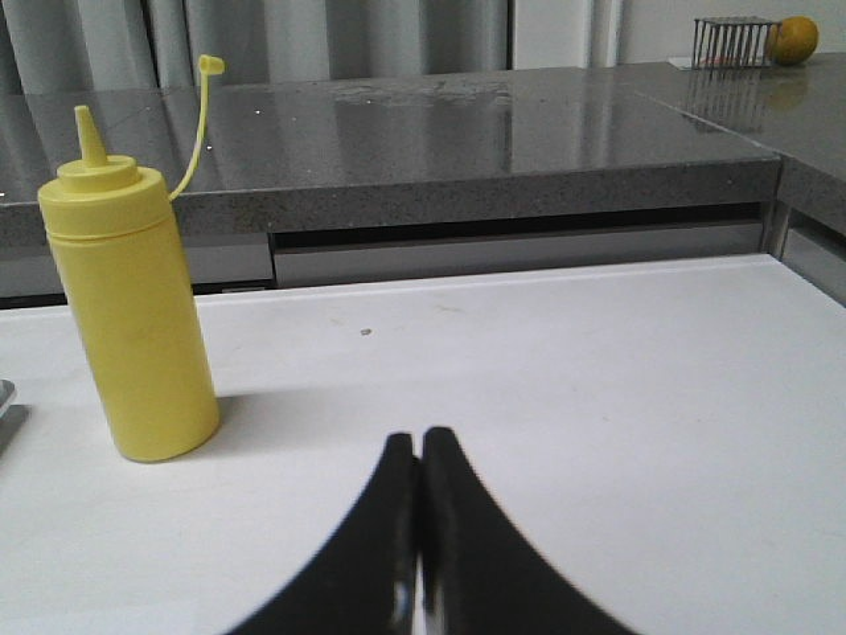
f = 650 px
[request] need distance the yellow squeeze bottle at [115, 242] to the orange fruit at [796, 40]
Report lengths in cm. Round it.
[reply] around 103 centimetres
